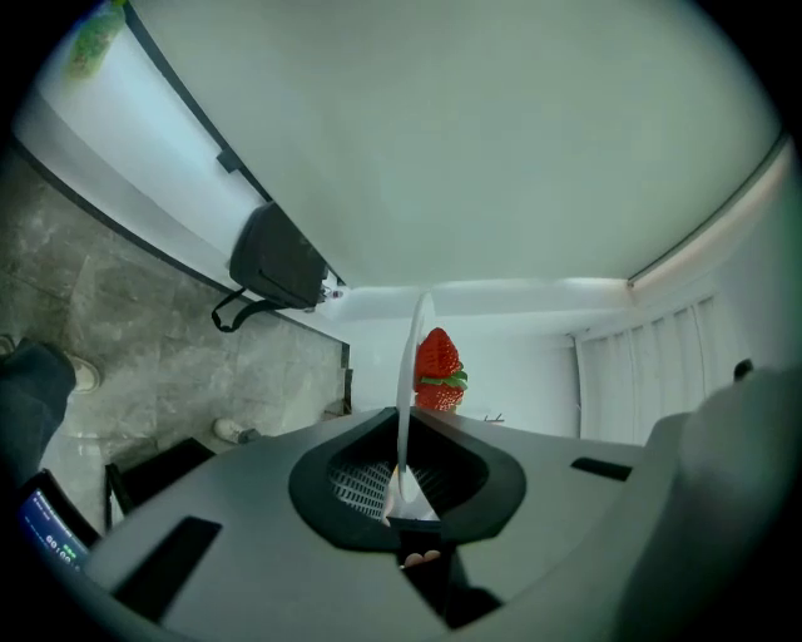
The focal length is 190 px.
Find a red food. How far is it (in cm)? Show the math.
Pixel: (439, 357)
Edges: (432, 332), (438, 378)
Size in the image = √((438 − 432)² + (378 − 332)²) = 46 px
Actual size ≈ 3.2 cm
Distance from the camera = focal length × actual size ÷ size in the image = 190 × 3.2 ÷ 46 = 13.2 cm
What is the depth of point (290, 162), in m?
0.39
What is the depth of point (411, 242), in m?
0.75
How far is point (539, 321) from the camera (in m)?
1.21
